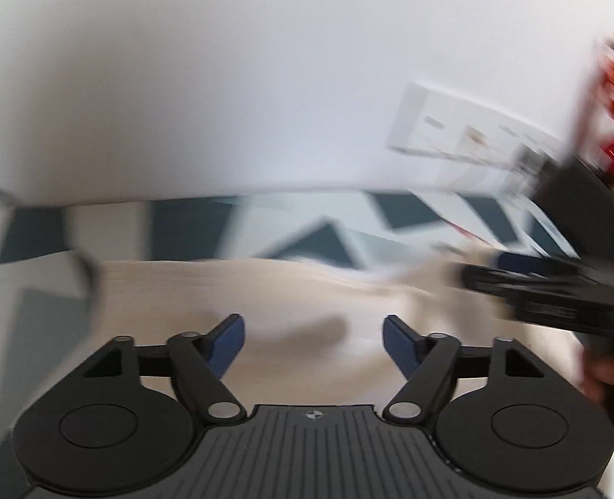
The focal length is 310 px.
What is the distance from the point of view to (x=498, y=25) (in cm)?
25.0

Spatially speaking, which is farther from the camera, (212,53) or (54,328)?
(212,53)

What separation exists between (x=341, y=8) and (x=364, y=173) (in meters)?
0.207

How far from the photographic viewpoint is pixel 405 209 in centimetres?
37.6

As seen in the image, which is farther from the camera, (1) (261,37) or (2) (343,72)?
(2) (343,72)

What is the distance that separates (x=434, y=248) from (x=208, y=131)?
27.2 cm

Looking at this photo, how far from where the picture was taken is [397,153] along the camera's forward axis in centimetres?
37.1

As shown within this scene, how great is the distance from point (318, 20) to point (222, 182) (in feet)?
0.641

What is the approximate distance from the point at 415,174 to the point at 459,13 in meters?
0.232

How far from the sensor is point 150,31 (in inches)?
7.39

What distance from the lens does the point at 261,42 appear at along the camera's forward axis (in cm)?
22.9

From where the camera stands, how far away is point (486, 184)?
46.5 centimetres

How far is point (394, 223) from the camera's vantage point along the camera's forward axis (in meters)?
0.350

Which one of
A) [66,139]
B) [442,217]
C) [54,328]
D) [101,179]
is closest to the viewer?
[54,328]

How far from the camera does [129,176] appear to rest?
277 millimetres

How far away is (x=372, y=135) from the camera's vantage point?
340 millimetres

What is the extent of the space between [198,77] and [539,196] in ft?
2.094

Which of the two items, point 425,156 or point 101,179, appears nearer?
point 101,179

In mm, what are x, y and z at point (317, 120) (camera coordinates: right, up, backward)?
(10, 135, -307)

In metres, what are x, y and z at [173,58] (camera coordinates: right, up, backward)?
(-0.117, 0.165, -0.214)

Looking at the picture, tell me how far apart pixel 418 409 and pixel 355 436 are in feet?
0.056

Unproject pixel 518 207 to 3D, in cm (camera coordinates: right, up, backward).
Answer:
(39.4, 7.7, -47.8)

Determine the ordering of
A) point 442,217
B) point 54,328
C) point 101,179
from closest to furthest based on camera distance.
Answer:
point 54,328, point 101,179, point 442,217
